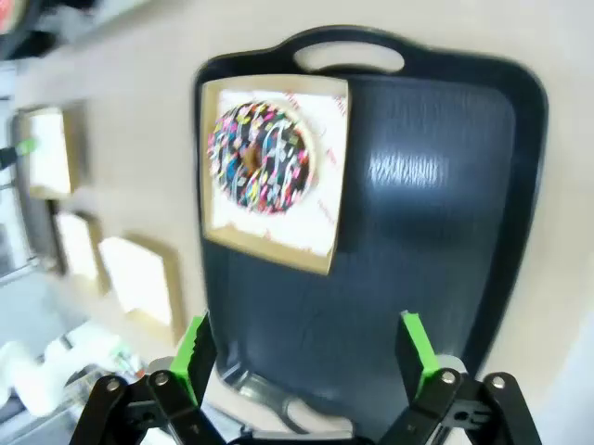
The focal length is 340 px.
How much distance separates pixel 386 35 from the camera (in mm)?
189

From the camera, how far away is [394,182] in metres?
0.248

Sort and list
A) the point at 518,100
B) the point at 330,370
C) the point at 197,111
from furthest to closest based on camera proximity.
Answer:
the point at 330,370 > the point at 197,111 > the point at 518,100

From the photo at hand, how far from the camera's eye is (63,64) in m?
0.434

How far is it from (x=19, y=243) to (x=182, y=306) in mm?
4027

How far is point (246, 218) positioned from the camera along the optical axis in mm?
301

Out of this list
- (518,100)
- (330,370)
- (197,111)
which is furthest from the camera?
(330,370)

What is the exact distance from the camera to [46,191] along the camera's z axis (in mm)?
478

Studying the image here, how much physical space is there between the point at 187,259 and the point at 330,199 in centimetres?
22.2

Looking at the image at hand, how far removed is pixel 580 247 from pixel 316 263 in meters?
0.216

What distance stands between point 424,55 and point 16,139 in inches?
35.69

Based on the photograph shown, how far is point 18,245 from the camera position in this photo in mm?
2979

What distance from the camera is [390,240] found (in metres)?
0.264

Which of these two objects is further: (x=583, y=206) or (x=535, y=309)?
(x=535, y=309)

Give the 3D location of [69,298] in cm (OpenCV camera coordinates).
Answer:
(-58.6, 17.4, 71.1)

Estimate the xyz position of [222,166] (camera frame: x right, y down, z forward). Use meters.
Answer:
(-0.062, -0.052, 0.269)

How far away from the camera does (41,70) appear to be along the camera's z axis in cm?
48.7

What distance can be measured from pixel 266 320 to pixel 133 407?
27.9cm

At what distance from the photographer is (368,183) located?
25.9 centimetres

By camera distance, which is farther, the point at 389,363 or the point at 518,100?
the point at 389,363

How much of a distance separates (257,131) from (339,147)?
61mm

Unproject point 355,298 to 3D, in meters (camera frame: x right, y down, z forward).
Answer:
(0.051, 0.061, 0.296)

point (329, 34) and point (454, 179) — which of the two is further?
point (454, 179)
